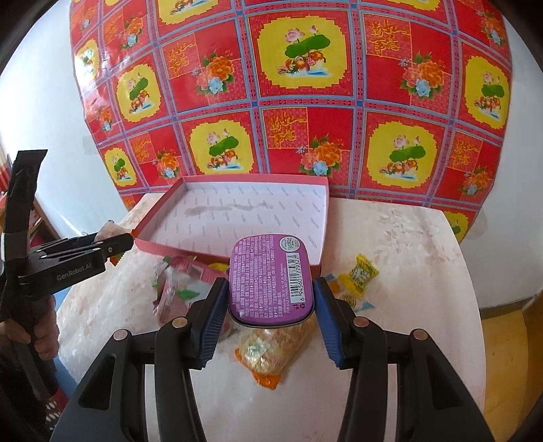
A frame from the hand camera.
- Estimate the width of the purple tin @ column 270, row 273: is it above 2 cm? Return a boolean.
- True
- The purple tin @ column 270, row 273 is staying where it is; to get the pink box @ column 204, row 214 there, must it go farther from the camera or closer to it?
- Closer.
